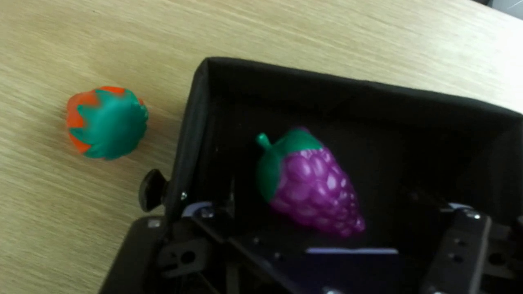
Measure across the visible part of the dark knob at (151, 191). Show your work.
True size ≈ 2.4 cm
Edge pixels: (145, 211), (158, 170)
Apparent size = √((158 − 145)² + (211 − 170)²) = 43 px
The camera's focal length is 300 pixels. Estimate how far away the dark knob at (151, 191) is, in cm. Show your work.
Distance = focal length × true size / apparent size = 300 × 2.4 / 43 = 16.7 cm
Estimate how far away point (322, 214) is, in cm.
16.5
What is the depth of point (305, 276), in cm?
7.6
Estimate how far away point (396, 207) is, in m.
0.203
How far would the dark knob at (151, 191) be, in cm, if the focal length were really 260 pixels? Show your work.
Distance = focal length × true size / apparent size = 260 × 2.4 / 43 = 14.5 cm
